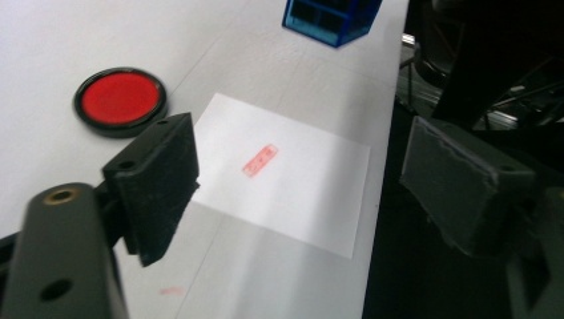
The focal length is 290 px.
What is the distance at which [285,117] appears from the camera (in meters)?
0.265

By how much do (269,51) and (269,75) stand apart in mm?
38

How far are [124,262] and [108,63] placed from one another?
7.35 inches

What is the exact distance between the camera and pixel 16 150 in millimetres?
206

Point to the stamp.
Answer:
(329, 20)

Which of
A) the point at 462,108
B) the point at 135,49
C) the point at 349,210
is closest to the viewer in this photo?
the point at 349,210

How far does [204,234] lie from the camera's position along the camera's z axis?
19.6 centimetres

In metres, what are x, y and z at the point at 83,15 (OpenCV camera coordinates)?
(-0.205, -0.149, 0.294)

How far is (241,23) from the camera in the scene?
12.99 inches

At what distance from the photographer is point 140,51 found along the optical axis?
28.0 cm

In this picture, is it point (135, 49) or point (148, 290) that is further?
point (135, 49)

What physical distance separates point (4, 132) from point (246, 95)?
186mm

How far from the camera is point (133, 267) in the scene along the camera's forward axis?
0.585ft

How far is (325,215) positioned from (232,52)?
0.637 ft

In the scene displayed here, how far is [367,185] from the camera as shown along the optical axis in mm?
241

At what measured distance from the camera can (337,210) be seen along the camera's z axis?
0.732ft

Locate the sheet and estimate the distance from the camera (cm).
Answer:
(313, 200), 22.5 cm

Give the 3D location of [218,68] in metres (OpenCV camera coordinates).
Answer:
(-0.062, -0.090, 0.285)
